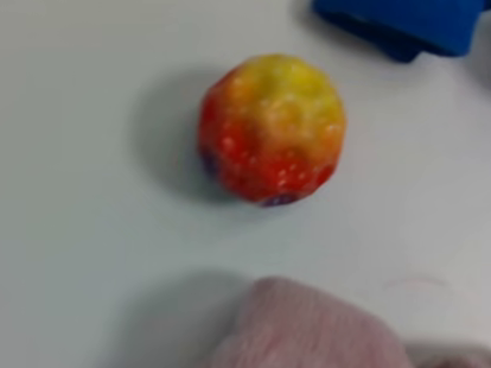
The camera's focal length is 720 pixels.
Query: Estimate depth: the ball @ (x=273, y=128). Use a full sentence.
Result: Looking through the camera, the ball @ (x=273, y=128) is about 318 mm away.
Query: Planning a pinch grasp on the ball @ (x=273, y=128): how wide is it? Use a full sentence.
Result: For the ball @ (x=273, y=128), the width is 68 mm.
